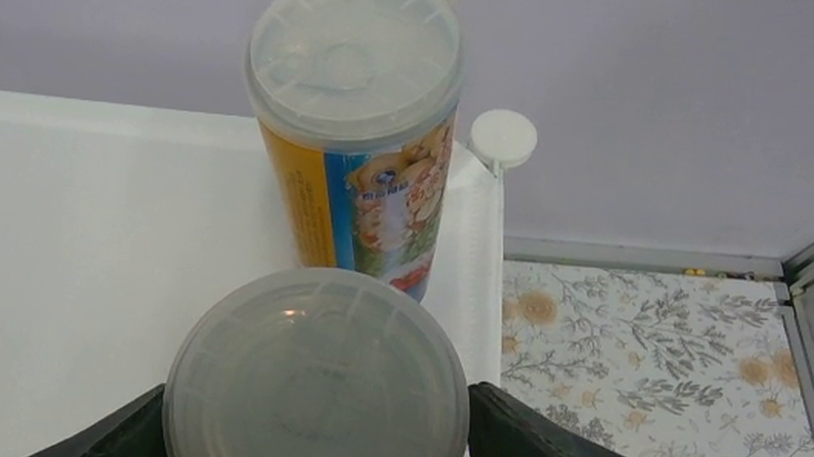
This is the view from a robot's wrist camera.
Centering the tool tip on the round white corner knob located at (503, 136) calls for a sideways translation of 96 mm to the right.
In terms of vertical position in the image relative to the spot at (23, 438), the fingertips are further up.
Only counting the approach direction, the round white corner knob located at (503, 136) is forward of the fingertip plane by 202 mm.
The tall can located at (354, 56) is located 95 mm from the end effector's fingertips.
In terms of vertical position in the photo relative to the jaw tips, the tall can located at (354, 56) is further up.
